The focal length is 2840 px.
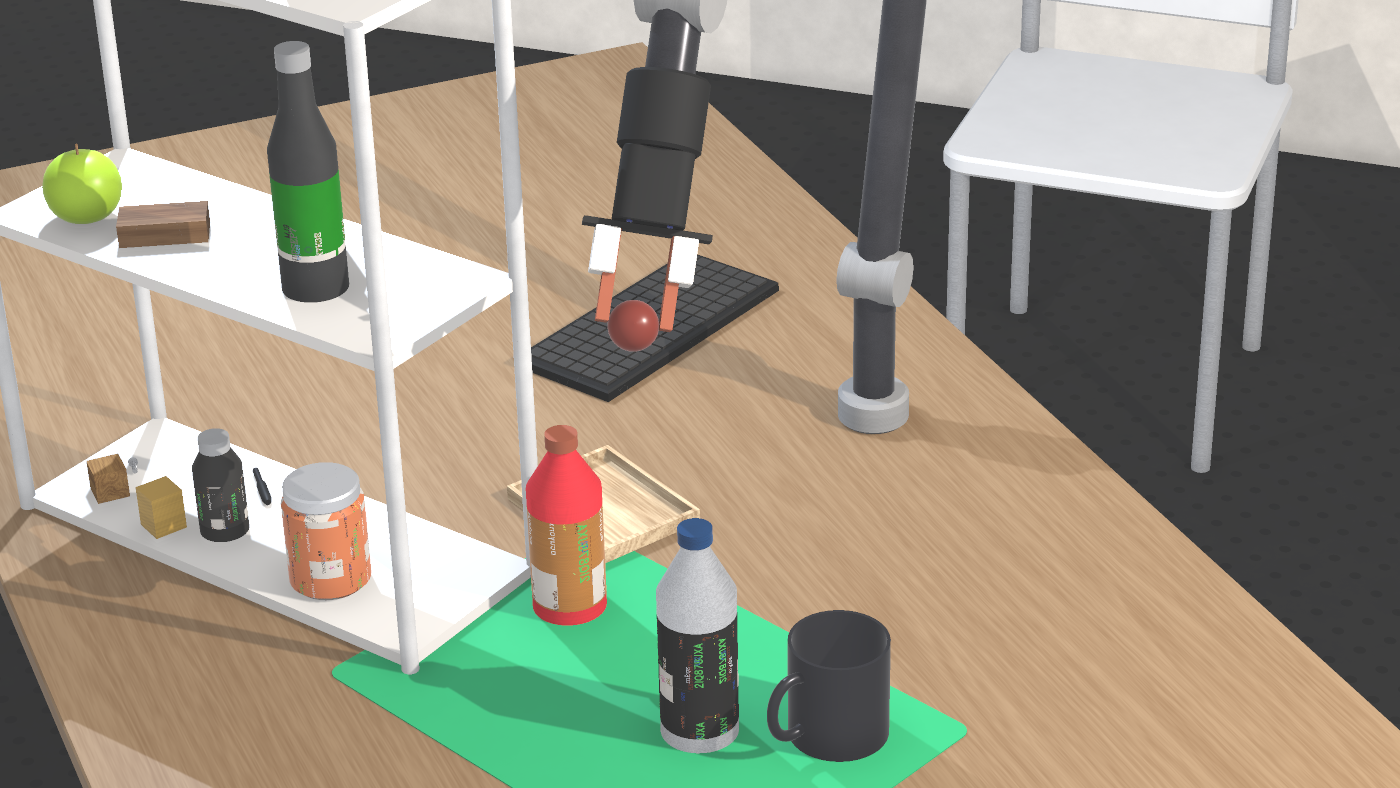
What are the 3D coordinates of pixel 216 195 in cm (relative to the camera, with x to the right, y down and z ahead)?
(-46.0, -18.9, 269.6)

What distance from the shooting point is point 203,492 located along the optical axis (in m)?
2.72

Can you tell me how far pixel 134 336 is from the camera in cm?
312.6

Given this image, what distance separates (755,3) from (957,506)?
2.68 meters

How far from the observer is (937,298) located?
4653mm

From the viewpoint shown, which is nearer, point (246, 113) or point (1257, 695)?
point (1257, 695)

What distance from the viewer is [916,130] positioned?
17.075 ft

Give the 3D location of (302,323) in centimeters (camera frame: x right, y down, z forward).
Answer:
(-34.7, -6.2, 247.7)

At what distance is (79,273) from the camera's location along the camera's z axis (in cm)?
325.6

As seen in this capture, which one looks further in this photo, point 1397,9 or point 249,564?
point 1397,9

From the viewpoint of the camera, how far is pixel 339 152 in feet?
11.54

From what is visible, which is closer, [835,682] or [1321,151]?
[835,682]

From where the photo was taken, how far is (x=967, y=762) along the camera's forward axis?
2448mm

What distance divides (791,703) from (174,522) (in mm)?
677

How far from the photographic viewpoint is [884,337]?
2874 millimetres

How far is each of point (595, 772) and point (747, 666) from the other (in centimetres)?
20.1

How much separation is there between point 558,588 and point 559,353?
0.48 metres
